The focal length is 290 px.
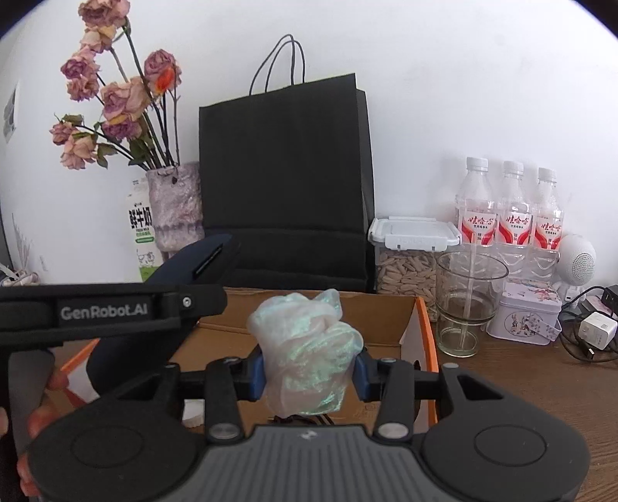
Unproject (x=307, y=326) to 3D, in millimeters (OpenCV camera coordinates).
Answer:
(-1, 20, 118)

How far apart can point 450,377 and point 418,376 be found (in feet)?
0.048

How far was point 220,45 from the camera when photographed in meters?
0.399

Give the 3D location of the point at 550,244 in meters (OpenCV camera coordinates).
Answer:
(0.357, -0.052, 0.313)

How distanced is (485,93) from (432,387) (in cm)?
45.0

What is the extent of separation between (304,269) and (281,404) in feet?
0.977

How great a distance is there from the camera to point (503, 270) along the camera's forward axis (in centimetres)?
27.0

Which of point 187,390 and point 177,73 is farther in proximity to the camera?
point 177,73

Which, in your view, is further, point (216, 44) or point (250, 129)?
point (216, 44)

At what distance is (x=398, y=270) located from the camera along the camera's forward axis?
0.356m

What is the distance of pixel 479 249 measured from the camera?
353mm

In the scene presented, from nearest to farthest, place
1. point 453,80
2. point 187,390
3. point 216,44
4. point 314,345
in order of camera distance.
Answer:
1. point 187,390
2. point 314,345
3. point 453,80
4. point 216,44

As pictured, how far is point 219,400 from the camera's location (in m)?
0.069

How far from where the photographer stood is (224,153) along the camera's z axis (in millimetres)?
377

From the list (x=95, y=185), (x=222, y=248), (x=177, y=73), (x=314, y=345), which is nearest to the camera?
(x=314, y=345)

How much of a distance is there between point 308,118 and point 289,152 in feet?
0.172

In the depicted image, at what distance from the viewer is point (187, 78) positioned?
0.444m

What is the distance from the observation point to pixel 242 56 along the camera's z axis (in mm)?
400

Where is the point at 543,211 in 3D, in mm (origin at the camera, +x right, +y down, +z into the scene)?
(344, -101, 311)

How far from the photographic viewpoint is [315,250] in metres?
0.383

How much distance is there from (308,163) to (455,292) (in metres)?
0.233

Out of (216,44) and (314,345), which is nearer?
(314,345)

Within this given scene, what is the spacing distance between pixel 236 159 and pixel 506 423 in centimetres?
41.3
